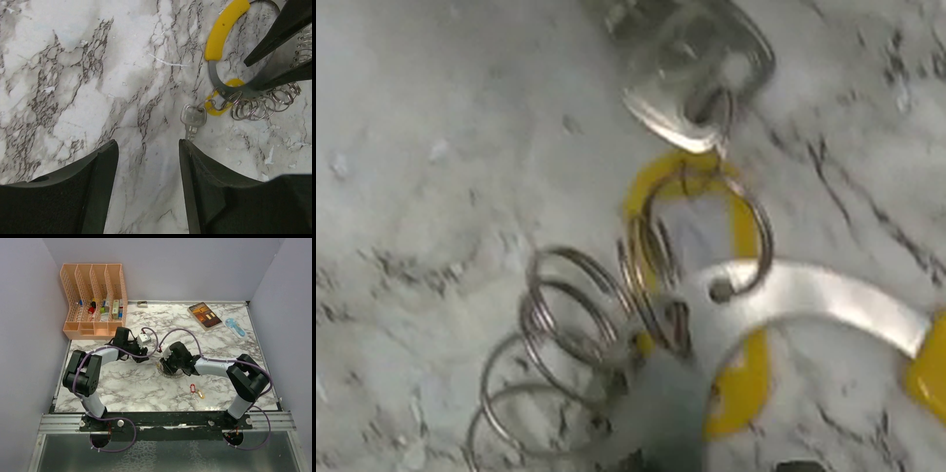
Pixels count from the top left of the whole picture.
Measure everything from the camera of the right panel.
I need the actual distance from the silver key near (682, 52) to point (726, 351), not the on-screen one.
2.0 in
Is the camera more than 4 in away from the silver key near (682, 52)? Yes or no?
yes
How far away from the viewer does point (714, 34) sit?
6.3 in
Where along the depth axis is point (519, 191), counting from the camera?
6.5 in
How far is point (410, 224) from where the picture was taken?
6.6 in
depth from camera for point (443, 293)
6.5 in
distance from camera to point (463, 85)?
6.5 in
